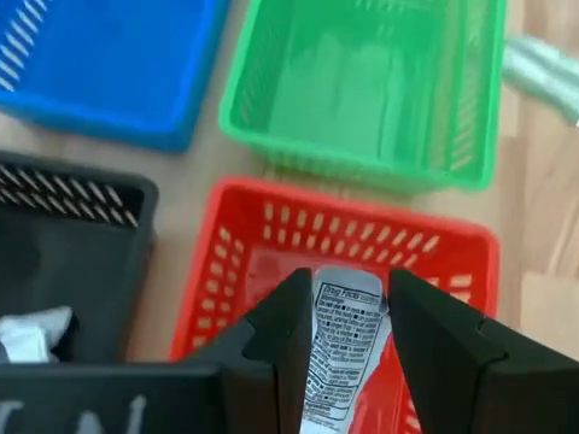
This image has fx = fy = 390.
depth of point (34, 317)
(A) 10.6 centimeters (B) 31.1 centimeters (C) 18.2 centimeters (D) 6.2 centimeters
(C) 18.2 centimeters
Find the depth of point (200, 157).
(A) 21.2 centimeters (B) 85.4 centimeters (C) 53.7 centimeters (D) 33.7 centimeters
(A) 21.2 centimeters
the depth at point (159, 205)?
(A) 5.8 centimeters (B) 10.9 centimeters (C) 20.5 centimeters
(C) 20.5 centimeters
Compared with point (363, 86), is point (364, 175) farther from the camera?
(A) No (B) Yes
(A) No
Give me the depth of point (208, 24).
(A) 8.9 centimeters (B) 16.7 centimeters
(B) 16.7 centimeters
